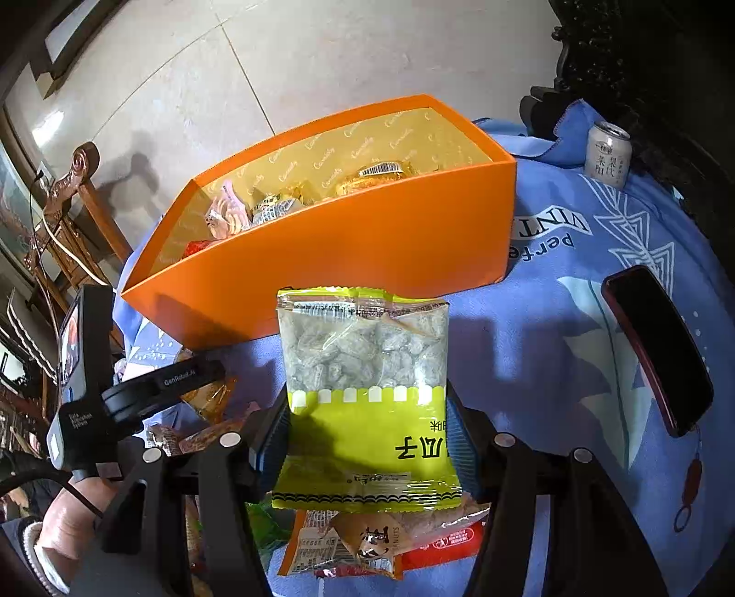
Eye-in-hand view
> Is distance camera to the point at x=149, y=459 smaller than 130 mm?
yes
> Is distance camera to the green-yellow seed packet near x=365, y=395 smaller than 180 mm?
yes
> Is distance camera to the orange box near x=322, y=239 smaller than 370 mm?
yes
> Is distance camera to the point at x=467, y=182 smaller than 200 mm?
yes
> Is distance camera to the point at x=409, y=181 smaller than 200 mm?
yes
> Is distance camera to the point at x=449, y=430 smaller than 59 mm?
no
